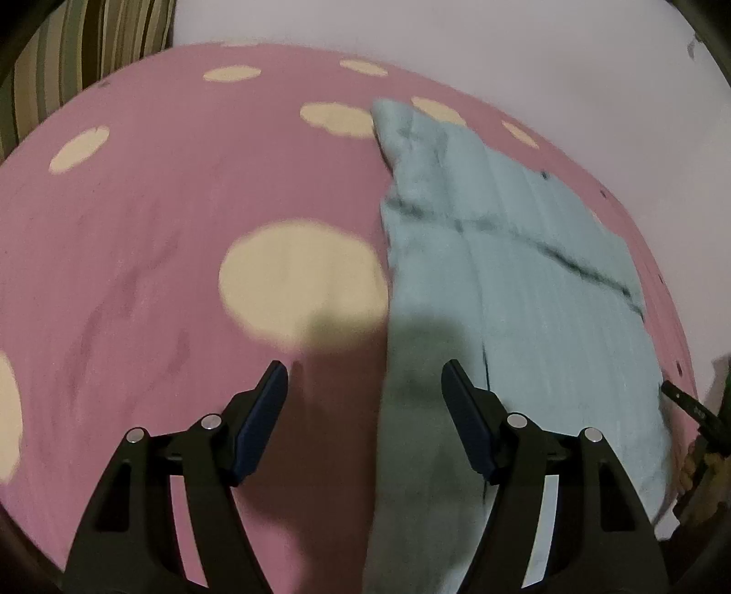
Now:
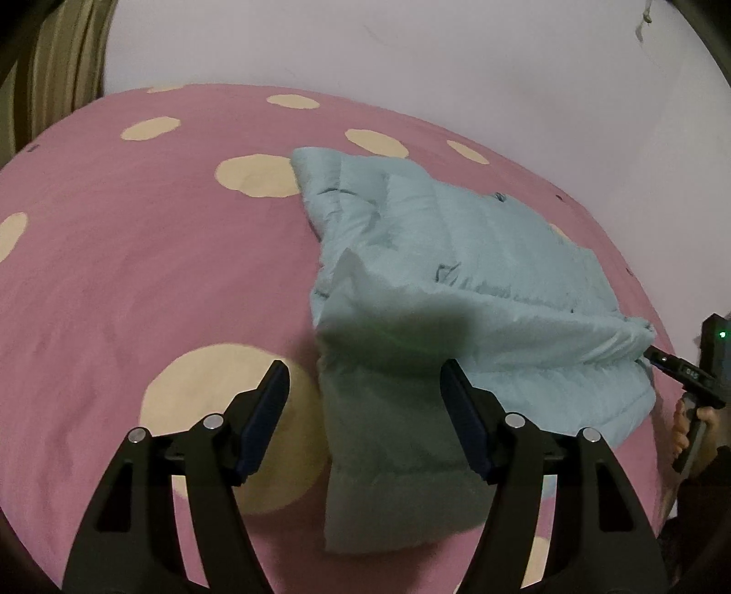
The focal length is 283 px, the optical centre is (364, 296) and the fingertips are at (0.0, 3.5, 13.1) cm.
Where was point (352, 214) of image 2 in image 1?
[420, 153]
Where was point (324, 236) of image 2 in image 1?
[397, 166]
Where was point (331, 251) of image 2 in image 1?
[405, 172]
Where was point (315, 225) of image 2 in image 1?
[388, 157]
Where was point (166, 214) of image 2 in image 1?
[257, 136]
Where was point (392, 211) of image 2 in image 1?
[450, 162]
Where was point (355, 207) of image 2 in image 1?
[422, 149]
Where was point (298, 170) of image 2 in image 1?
[376, 114]
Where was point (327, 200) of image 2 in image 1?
[401, 138]
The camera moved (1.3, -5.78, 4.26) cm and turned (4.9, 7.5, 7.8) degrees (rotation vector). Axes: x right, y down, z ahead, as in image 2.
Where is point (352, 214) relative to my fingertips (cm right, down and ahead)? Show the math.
In image 1: (420, 153)
Lens distortion: too large to triangulate
Estimated depth ~ 21.0 cm
Right of the camera ~ -1.0 cm
Down from the camera ~ -6.3 cm
Offset = (right, down, depth) - fingertips = (-1.0, -6.3, 21.0) - (0.0, 3.5, 13.1) = (-1.0, -9.8, 7.9) cm
Between the fingers? no
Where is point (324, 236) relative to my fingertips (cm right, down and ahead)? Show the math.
In image 1: (397, 166)
Lens distortion: too large to triangulate
Estimated depth ~ 20.3 cm
Right of the camera ~ -3.0 cm
Down from the camera ~ -4.4 cm
Offset = (right, down, depth) - fingertips = (-3.0, -4.4, 20.3) - (0.0, 3.5, 13.1) = (-3.0, -7.9, 7.2) cm
Between the fingers? no
